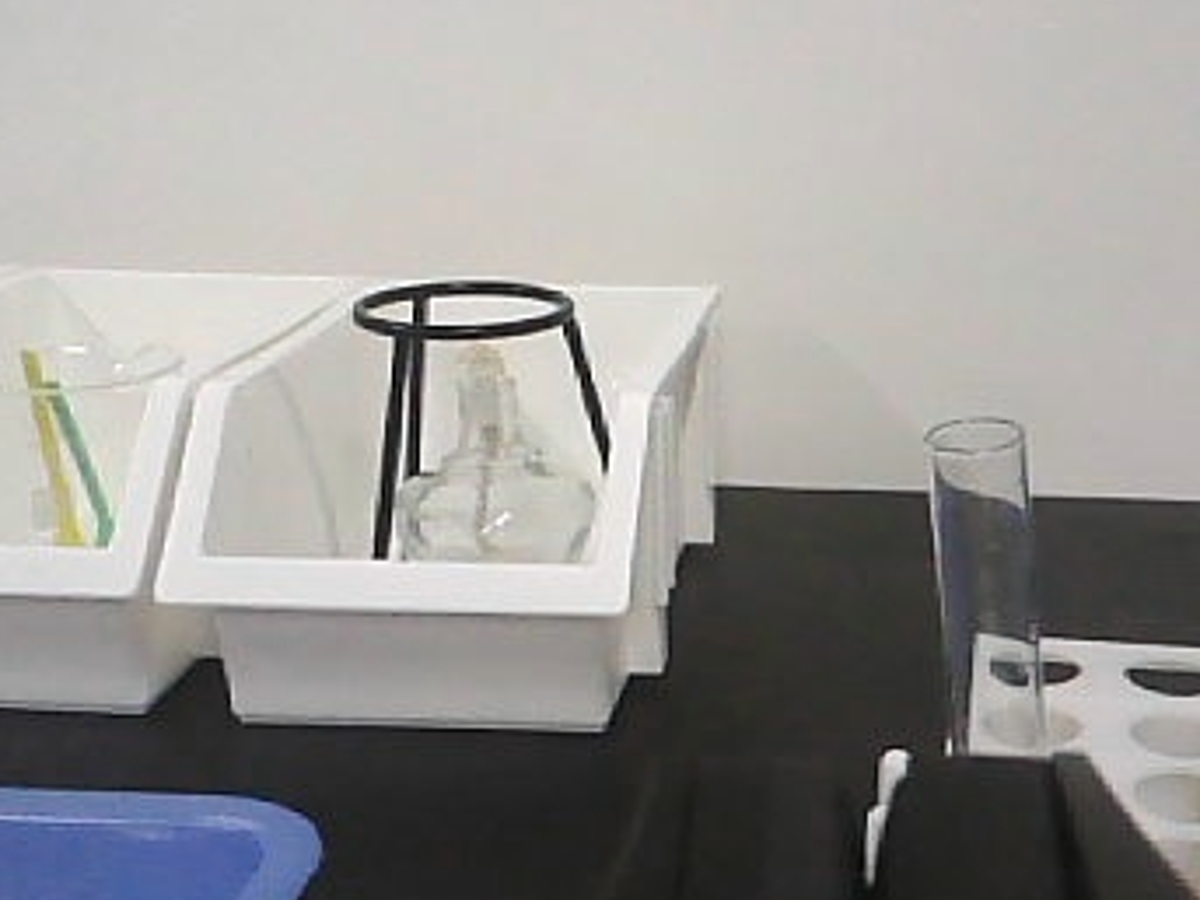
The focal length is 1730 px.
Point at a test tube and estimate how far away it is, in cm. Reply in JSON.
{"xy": [981, 474], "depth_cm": 31.1}
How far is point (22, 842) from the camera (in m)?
0.473
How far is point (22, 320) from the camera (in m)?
0.751
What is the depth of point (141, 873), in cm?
47.1
